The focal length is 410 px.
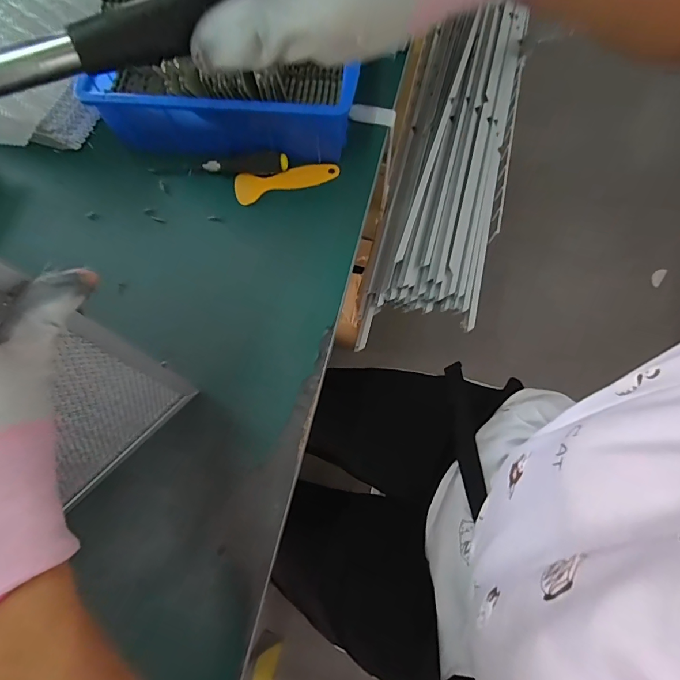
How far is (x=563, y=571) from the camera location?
0.219 m

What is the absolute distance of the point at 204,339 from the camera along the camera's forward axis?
482 mm

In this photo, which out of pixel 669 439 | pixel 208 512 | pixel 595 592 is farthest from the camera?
pixel 208 512

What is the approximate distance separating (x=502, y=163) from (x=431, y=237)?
0.697 feet

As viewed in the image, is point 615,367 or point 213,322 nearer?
point 213,322

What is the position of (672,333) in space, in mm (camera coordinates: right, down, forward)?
(1050, -19, 1304)

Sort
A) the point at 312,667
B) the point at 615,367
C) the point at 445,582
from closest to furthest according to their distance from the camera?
the point at 445,582 < the point at 312,667 < the point at 615,367

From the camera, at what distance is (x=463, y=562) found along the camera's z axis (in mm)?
416

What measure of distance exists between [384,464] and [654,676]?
413 millimetres

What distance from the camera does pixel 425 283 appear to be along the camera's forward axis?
0.611 meters

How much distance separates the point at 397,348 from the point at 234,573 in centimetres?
92.4

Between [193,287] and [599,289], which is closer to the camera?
[193,287]

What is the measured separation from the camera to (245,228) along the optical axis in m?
0.487

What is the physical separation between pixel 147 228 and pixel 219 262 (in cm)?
9.1

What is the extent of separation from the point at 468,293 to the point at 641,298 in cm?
98.3

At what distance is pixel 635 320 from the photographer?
4.319ft

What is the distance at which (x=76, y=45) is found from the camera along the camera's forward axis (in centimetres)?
14.9

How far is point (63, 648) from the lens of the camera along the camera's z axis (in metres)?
0.168

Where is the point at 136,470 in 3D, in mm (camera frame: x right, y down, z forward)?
(-186, 120, 378)

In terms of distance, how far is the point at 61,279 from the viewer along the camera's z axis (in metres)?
0.206

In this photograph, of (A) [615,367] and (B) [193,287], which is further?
(A) [615,367]

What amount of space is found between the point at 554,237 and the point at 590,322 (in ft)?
1.040

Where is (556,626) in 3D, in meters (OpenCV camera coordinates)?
(0.106, 0.141, 0.203)
